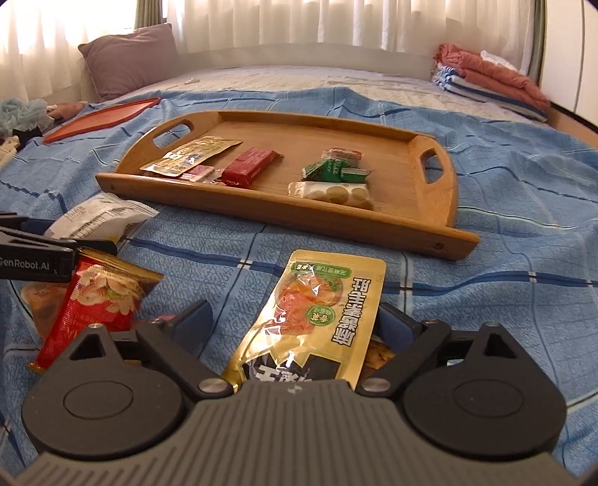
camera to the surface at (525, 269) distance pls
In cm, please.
about 15.5 centimeters

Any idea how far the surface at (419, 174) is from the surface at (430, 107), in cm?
about 55.1 centimeters

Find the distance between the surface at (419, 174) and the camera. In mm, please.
about 280 millimeters

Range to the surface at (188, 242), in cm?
about 20.3 centimeters

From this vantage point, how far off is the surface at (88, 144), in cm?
about 42.4 centimeters

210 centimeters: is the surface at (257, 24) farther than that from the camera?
no

